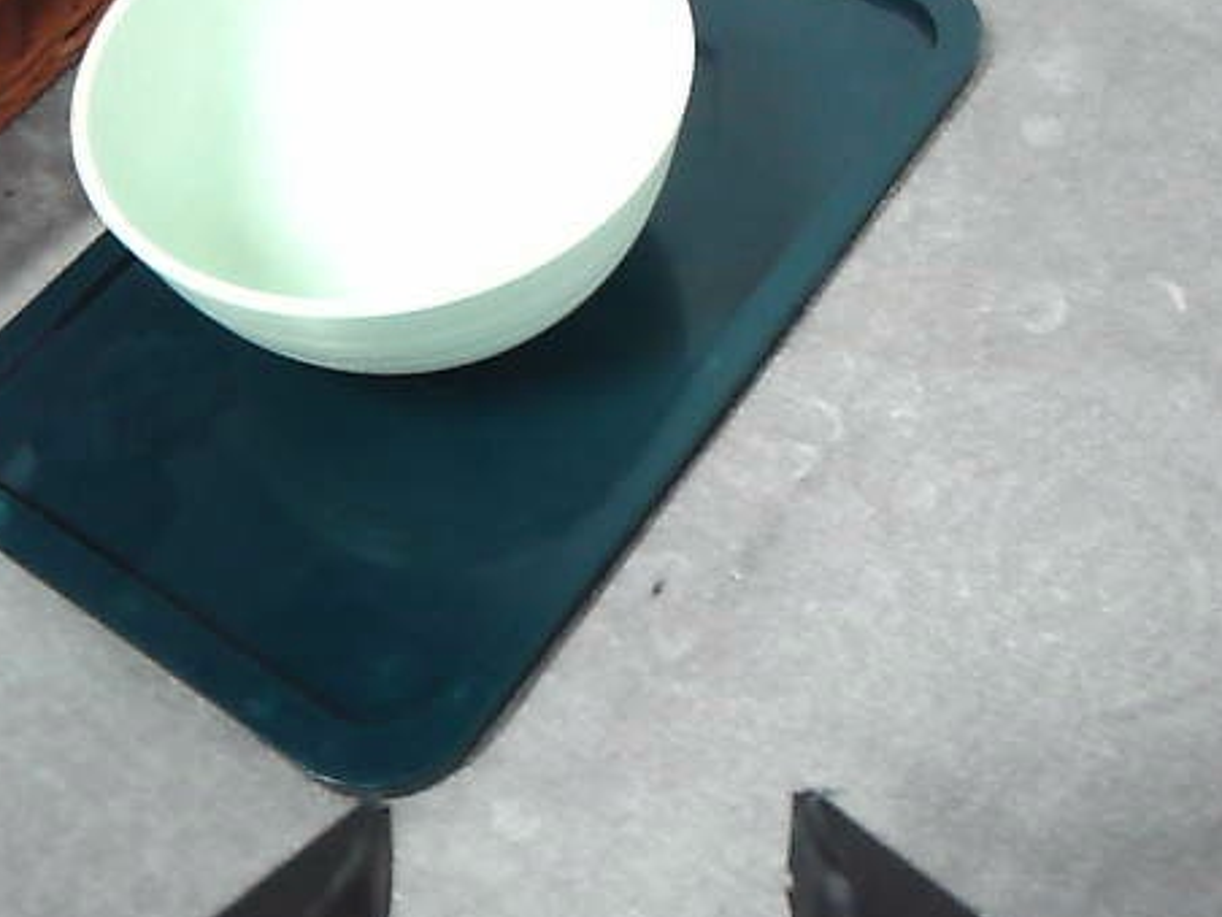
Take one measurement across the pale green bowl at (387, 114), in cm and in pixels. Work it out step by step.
True span ≈ 12.8 cm
Opposite edges: (71, 136), (677, 136)
Span in pixels = 677 − 71 = 606 px
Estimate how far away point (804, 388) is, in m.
0.29
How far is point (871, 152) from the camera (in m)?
0.31
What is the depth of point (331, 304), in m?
0.23
